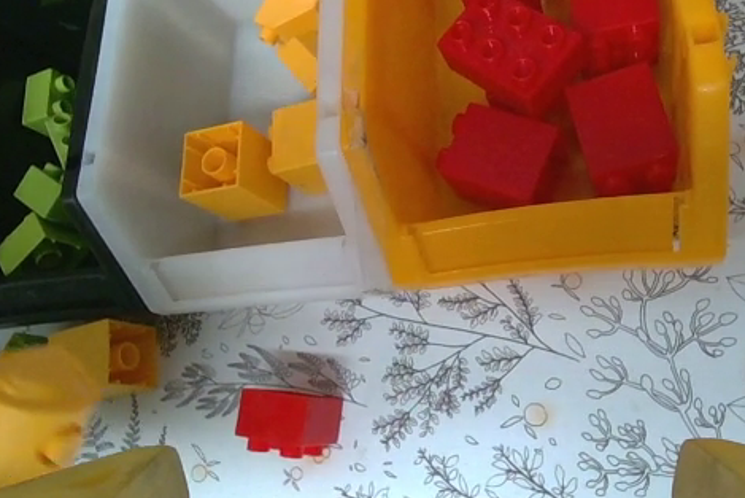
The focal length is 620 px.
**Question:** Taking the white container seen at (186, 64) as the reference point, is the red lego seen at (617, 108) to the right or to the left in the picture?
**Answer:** right

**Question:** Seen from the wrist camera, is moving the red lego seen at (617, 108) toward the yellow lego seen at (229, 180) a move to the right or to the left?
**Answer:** left

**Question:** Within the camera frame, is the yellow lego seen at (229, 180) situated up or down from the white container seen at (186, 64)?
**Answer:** down

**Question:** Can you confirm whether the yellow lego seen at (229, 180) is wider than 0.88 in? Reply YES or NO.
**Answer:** YES

